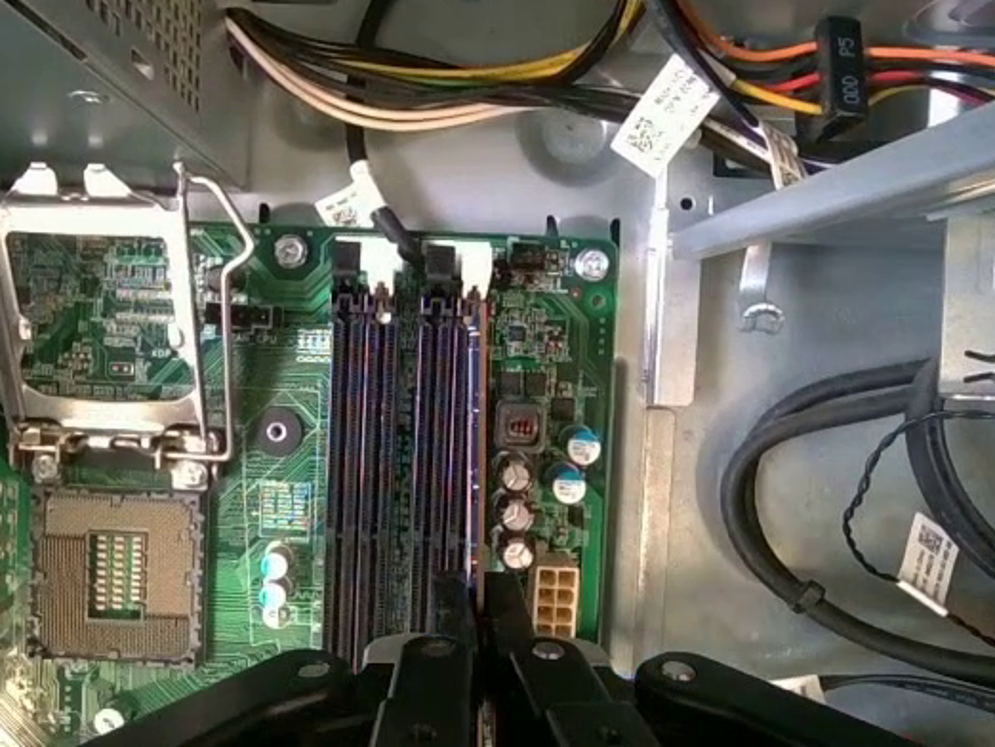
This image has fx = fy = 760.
Operator: Jaw opening for the open processor socket? I need it in cm.
Robot: 4 cm.
Operator: Estimate the true distance between the open processor socket located at (x=101, y=565) and the ram located at (x=475, y=471). I need it in cm.
Robot: 9 cm.
Operator: How far is the open processor socket from where the picture was taken? I need it in cm.
Robot: 18 cm.
